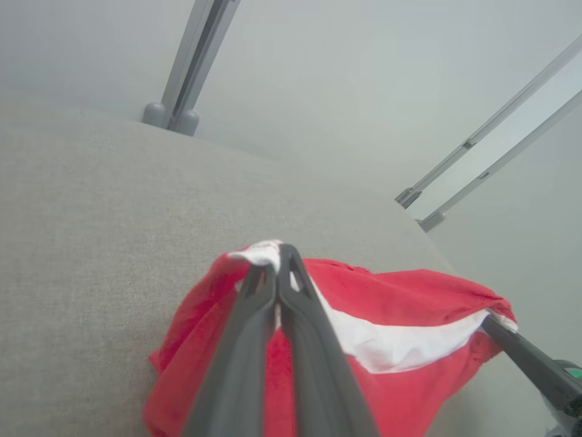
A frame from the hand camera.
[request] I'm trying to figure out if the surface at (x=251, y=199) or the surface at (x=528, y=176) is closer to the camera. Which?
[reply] The surface at (x=251, y=199).
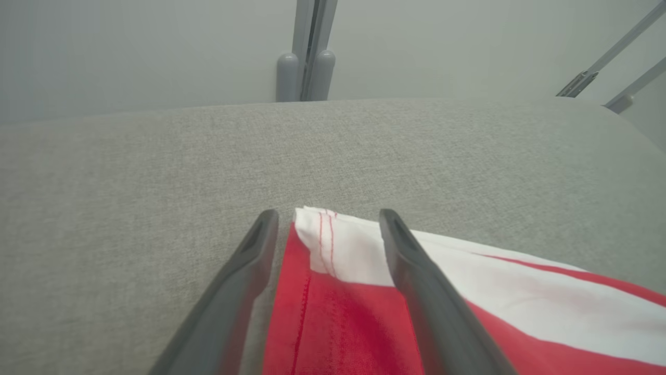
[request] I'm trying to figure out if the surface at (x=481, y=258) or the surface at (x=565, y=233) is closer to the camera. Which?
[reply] The surface at (x=481, y=258).
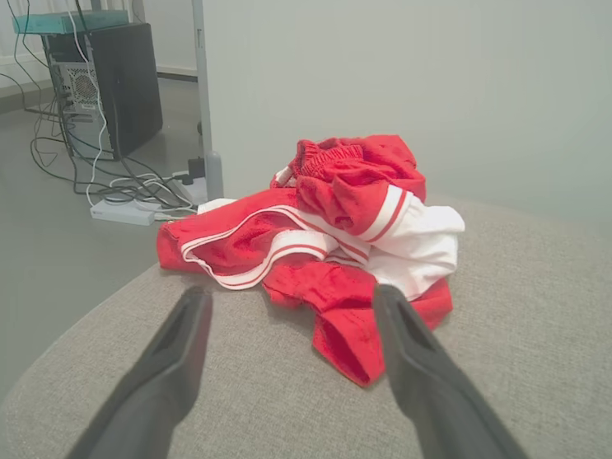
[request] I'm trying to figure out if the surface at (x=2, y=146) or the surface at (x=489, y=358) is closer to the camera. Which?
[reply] The surface at (x=489, y=358).
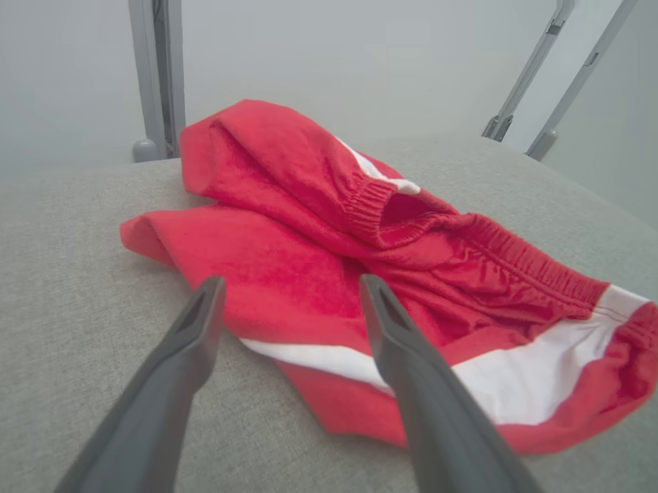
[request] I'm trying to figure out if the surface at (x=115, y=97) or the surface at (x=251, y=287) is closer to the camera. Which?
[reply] The surface at (x=251, y=287).
